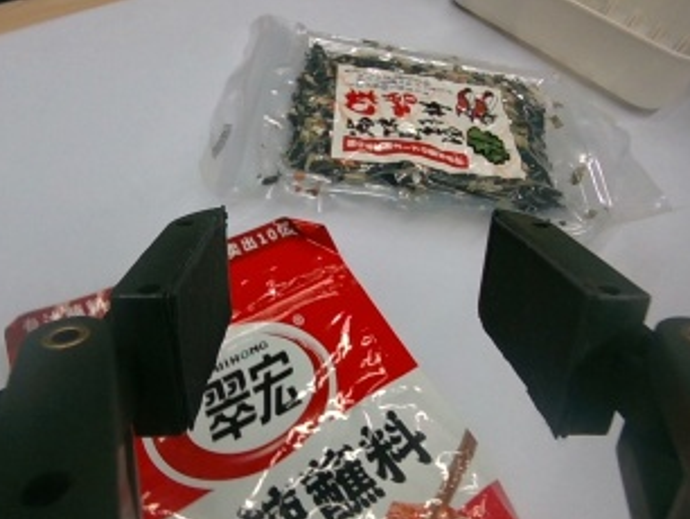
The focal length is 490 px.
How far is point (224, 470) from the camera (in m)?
0.193
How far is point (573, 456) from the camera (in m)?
0.219
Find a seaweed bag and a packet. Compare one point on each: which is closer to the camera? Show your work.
Seaweed bag: at (355, 118), depth ≈ 31.1 cm
Packet: at (328, 452), depth ≈ 20.3 cm
Comparison: 20.3 < 31.1
Closer to the camera: packet
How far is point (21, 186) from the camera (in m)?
0.266
